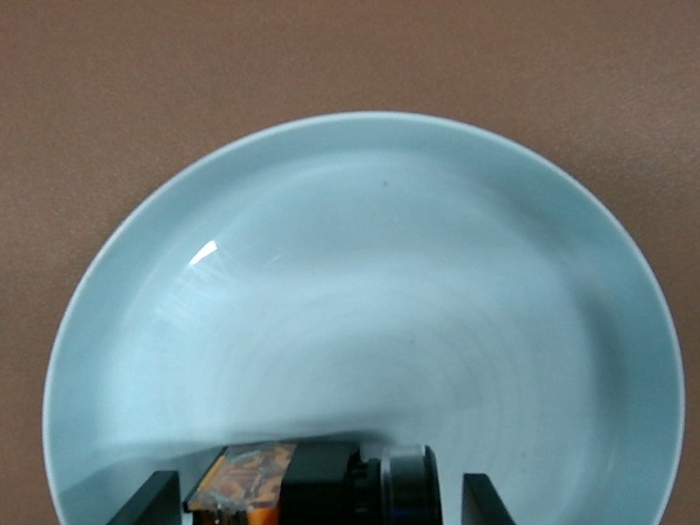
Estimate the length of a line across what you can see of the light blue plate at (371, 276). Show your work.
Real size: about 17.7 cm
Opposite edges: (50, 364), (680, 364)
Apparent size = 680 - 50 = 630 px
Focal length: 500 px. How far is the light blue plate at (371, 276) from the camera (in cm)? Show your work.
Depth = focal length * real size / apparent size = 500 * 17.7 / 630 = 14.0 cm
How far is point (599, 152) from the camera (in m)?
0.15
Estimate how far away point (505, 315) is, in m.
0.15
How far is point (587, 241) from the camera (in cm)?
14.1
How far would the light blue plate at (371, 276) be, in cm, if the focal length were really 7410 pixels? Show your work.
Depth = focal length * real size / apparent size = 7410 * 17.7 / 630 = 208.2 cm
